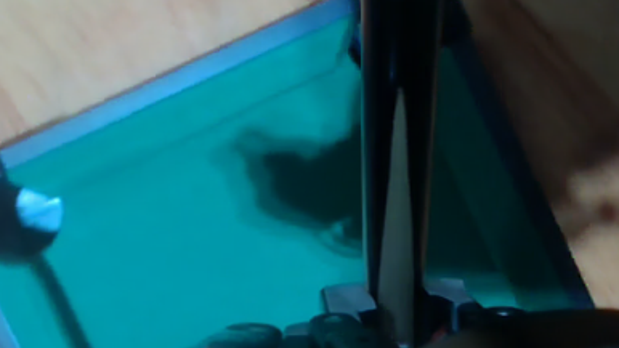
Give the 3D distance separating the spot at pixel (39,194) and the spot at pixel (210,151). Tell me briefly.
Roughly 74 mm.
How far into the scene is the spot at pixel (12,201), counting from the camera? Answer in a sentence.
I'd say 304 mm.
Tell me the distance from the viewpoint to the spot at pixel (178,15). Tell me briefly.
Roughly 360 mm.
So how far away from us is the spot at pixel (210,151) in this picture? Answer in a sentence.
The camera is 312 mm from the spot at pixel (210,151).
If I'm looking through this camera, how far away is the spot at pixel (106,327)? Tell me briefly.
About 318 mm.
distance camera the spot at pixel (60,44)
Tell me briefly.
360 mm, roughly.
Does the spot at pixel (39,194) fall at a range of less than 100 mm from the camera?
No.
